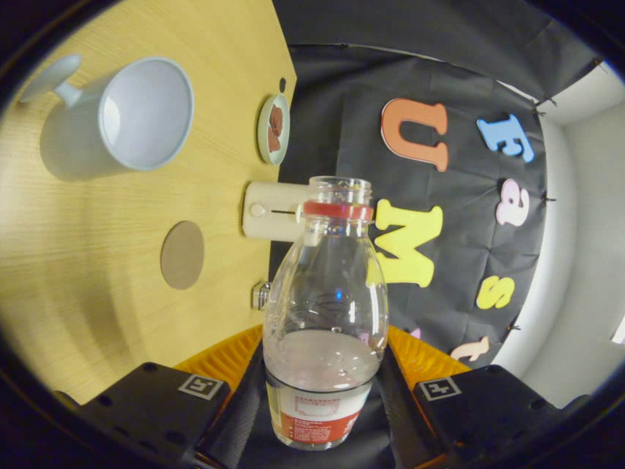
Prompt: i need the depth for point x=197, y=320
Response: Point x=197, y=320 sits about 12.0 inches away.

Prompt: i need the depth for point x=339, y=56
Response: Point x=339, y=56 sits about 26.7 inches away.

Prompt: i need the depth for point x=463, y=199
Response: Point x=463, y=199 sits about 31.4 inches away.

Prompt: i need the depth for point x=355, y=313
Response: Point x=355, y=313 sits about 3.6 inches away.

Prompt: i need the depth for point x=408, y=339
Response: Point x=408, y=339 sits about 4.2 inches away.

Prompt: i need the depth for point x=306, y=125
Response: Point x=306, y=125 sits about 28.8 inches away.

